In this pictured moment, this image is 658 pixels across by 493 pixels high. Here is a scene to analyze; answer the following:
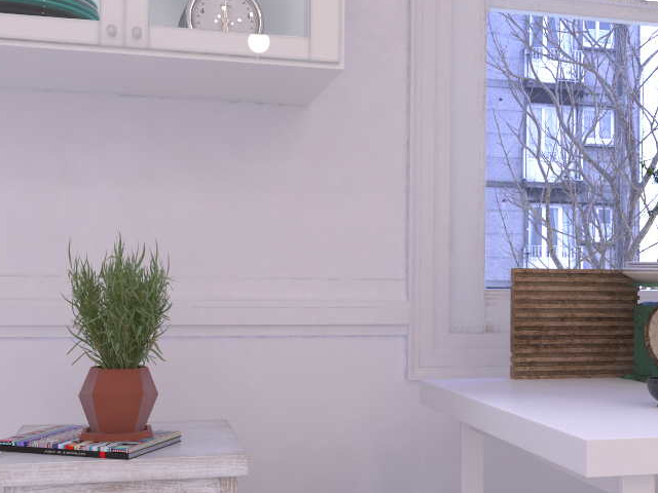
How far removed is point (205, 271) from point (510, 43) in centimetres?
426

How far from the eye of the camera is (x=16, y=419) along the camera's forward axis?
2004 millimetres

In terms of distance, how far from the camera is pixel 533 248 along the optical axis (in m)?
5.84

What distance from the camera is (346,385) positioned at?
7.06 feet

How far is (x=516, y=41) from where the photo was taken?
231 inches

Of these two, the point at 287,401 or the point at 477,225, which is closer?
the point at 287,401

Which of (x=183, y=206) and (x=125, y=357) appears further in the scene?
(x=183, y=206)

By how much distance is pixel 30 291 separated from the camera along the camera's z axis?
79.2 inches

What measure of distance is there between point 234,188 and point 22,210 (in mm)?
460

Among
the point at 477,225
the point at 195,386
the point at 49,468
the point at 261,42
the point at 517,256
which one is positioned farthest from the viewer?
the point at 517,256

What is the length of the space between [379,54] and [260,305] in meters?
0.67

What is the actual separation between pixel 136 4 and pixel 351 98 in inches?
25.1

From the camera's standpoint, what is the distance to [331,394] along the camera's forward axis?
7.03ft

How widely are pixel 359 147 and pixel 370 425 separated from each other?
0.66 metres

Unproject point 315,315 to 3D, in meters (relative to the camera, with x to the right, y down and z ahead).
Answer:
(-0.03, 0.16, 2.12)

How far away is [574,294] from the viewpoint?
1946 mm

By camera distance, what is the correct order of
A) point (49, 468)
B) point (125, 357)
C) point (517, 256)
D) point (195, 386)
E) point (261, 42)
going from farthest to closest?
1. point (517, 256)
2. point (195, 386)
3. point (261, 42)
4. point (125, 357)
5. point (49, 468)

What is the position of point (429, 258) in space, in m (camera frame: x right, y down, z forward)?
(0.24, 0.03, 2.20)

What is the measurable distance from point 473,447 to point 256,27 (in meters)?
0.94

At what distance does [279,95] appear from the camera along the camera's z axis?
204 cm

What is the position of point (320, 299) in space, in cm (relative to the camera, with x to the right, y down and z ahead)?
(-2, 12, 213)

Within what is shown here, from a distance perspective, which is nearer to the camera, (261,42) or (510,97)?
(261,42)

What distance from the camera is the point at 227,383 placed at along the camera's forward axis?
6.87 ft
